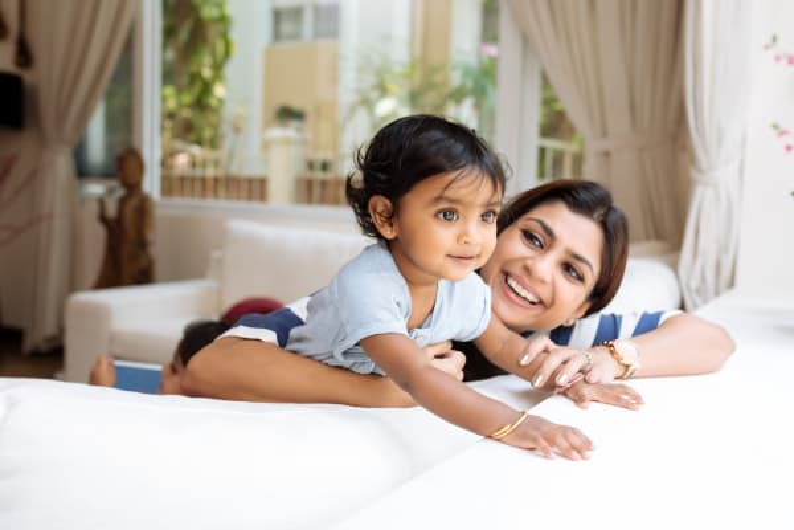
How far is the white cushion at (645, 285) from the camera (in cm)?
226.8
